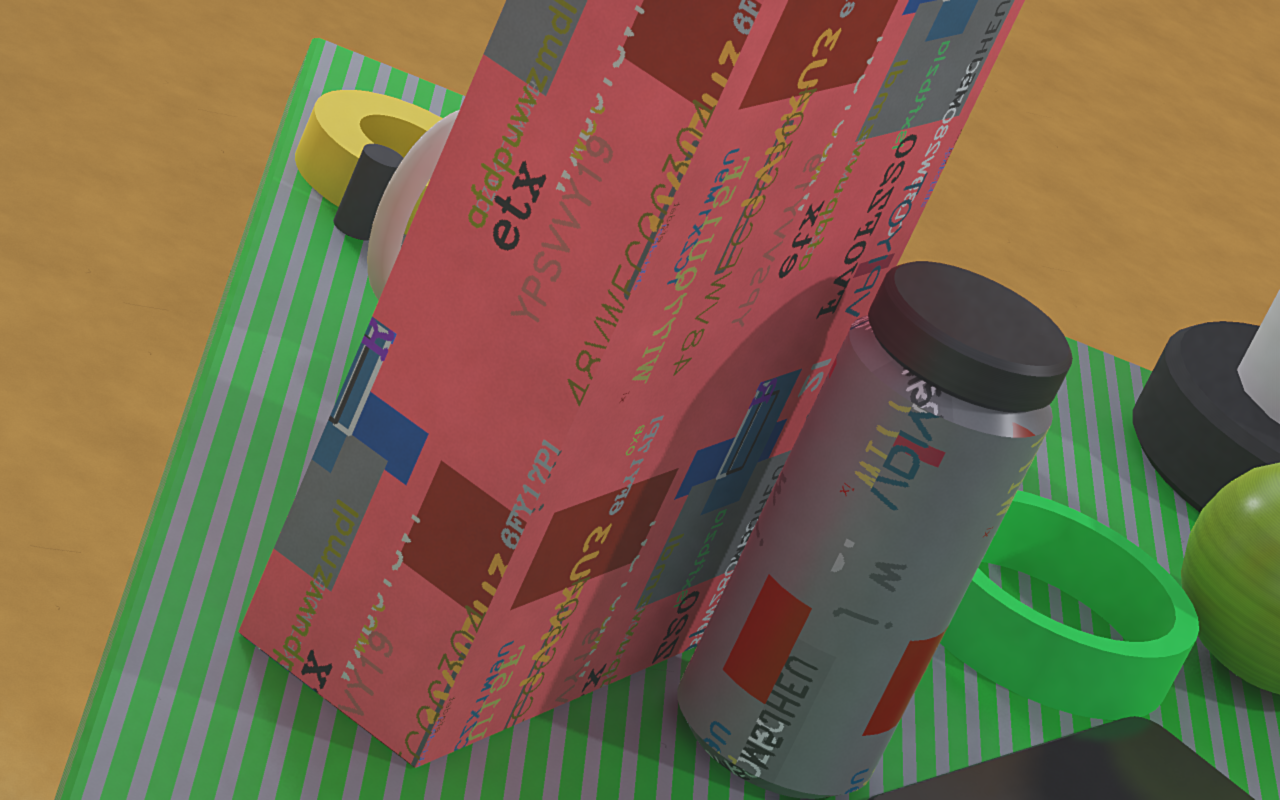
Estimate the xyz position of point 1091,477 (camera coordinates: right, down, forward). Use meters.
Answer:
(0.155, 0.027, 1.440)

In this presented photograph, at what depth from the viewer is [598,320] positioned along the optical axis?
3.433ft

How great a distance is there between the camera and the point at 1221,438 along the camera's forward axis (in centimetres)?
143.9

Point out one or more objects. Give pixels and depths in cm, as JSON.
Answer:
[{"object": "jar", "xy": [874, 530], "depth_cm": 112.4}]

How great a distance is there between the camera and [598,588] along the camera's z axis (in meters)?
1.133

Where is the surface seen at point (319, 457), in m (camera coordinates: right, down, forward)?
(-0.084, 0.015, 1.100)

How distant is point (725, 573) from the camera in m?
1.206

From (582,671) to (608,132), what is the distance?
18.8 centimetres

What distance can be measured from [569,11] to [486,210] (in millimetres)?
58

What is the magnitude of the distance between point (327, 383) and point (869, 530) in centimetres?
22.0

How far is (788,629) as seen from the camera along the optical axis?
3.746 feet

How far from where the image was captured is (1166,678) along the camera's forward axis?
1.294 m

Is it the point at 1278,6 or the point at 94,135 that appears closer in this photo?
the point at 94,135

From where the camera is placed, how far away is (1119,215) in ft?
11.778

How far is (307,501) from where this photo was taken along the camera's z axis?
1105 millimetres

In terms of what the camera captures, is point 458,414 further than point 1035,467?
No

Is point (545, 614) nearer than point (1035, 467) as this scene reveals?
Yes

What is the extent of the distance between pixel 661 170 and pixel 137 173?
1.896 meters
